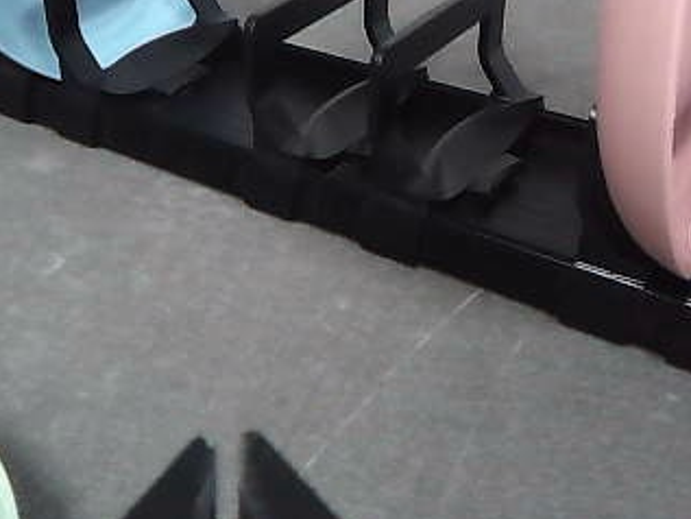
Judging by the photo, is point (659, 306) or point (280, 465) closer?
point (280, 465)

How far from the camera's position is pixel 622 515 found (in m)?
0.281

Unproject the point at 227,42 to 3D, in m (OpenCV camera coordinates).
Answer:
(-0.059, -0.110, 0.493)

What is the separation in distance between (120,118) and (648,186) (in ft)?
0.773

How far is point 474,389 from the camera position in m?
0.320

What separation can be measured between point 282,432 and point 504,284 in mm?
106

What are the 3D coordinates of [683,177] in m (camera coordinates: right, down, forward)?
(0.095, -0.023, 0.294)

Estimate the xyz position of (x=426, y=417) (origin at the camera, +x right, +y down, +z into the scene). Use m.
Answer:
(0.024, 0.048, 0.308)

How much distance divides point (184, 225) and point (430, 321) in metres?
0.108

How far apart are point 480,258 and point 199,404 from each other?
0.117 meters

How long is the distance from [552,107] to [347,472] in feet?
0.874

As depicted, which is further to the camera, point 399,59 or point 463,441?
point 399,59

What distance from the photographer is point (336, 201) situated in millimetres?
380

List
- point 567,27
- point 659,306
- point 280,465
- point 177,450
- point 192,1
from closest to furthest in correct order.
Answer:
point 280,465
point 177,450
point 659,306
point 192,1
point 567,27

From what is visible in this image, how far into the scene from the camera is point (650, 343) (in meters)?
0.337

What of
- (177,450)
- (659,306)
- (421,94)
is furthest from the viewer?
(421,94)

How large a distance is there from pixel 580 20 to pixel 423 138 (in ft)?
0.672

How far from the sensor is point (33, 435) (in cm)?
28.9

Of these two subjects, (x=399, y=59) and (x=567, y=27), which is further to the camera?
(x=567, y=27)

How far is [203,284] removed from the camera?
0.357m

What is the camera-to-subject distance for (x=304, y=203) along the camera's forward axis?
0.390 metres

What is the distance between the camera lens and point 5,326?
0.330m

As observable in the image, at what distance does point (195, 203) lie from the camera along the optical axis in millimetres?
404
